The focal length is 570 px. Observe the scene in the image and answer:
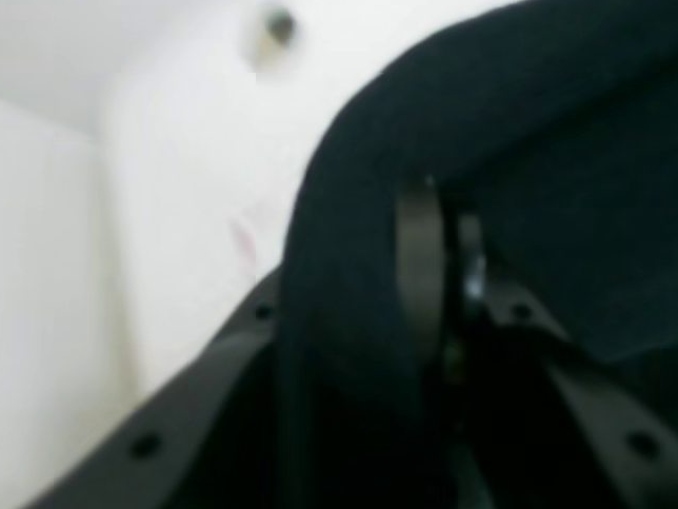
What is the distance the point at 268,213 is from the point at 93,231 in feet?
0.90

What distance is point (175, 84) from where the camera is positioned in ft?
2.37

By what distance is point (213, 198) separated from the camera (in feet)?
2.12

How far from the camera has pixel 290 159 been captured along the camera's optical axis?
0.58m

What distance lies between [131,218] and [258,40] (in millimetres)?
271

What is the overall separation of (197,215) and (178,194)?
1.96 inches

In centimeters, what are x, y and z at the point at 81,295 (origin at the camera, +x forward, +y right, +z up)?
(69.3, -29.2, -4.7)

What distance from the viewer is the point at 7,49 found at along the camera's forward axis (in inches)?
25.27

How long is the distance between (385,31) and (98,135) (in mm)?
431

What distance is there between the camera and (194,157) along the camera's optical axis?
2.250ft

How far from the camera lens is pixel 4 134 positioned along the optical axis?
0.69m

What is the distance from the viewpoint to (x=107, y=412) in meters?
0.66

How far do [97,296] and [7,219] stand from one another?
4.86 inches

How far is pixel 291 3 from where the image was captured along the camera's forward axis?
62.9cm

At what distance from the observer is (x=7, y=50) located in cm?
64.2

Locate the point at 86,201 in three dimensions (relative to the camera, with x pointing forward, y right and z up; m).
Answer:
(0.741, -0.306, 0.065)

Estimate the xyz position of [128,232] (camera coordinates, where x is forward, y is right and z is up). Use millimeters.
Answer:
(735, -254, 27)
